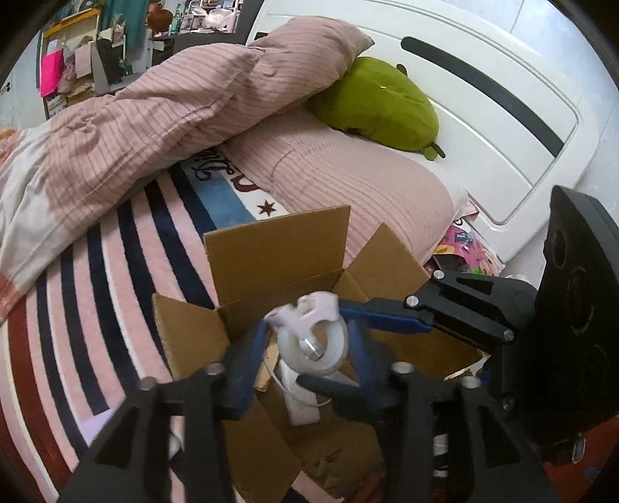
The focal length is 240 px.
Quick one: depth of the green plush (cm)? -> Somewhere near 41.7 centimeters.
Is an open cardboard box in the frame? Return a boolean. -> True
Point to a pink ribbed pillow, then give the depth in cm. -> (348, 190), 36.8 centimeters
depth of the spot at (423, 191)
Measure in cm. -> That's 39.1 centimeters.
Is distance camera to the spot at (134, 280) smaller than 45 centimeters? Return a boolean. -> True
